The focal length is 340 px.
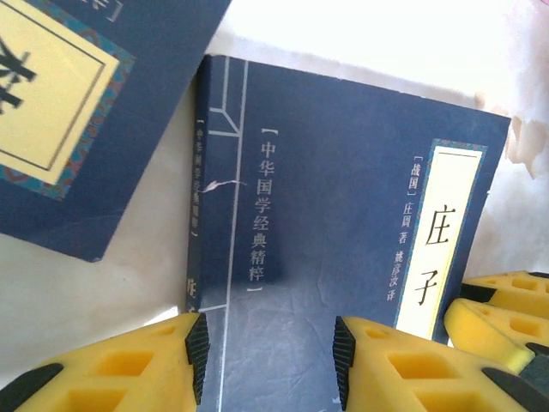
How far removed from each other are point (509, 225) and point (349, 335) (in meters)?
0.160

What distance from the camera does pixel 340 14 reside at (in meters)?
0.106

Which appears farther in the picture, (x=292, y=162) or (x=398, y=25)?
(x=398, y=25)

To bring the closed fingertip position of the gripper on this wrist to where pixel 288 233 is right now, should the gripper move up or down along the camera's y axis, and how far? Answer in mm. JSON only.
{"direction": "up", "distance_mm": 27}

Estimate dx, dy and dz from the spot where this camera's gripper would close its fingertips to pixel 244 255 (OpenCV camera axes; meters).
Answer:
(-0.008, -0.021, 0.003)

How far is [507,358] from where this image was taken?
125 millimetres

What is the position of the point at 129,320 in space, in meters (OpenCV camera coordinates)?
(-0.040, 0.032, 0.096)

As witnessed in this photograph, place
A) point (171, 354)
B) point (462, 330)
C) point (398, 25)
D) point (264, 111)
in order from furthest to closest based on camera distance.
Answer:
point (462, 330) > point (398, 25) > point (264, 111) > point (171, 354)

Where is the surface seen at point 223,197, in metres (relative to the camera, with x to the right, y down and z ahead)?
(-0.012, -0.003, 0.090)

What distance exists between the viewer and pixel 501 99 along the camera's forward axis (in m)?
0.157

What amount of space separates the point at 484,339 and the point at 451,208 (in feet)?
0.180

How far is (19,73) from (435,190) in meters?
0.134

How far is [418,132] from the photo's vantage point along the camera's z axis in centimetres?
12.0

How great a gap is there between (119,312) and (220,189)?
45 mm

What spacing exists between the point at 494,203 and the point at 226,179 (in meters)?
0.155

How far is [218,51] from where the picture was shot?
0.091 meters

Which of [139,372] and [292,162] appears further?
[292,162]

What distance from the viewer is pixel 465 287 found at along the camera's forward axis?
0.164 metres

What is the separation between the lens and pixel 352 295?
12.2 centimetres

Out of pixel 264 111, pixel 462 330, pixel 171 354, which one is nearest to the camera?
pixel 171 354

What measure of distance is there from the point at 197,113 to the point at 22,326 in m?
0.069

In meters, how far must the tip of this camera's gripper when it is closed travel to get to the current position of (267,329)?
0.014

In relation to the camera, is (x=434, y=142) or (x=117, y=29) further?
(x=434, y=142)

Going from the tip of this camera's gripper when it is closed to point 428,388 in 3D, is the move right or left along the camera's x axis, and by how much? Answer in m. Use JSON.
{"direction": "right", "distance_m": 0.027}

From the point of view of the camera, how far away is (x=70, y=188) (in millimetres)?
72

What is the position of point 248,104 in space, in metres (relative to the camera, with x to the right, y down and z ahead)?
(-0.005, -0.027, 0.088)

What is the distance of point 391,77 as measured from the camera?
4.81 inches
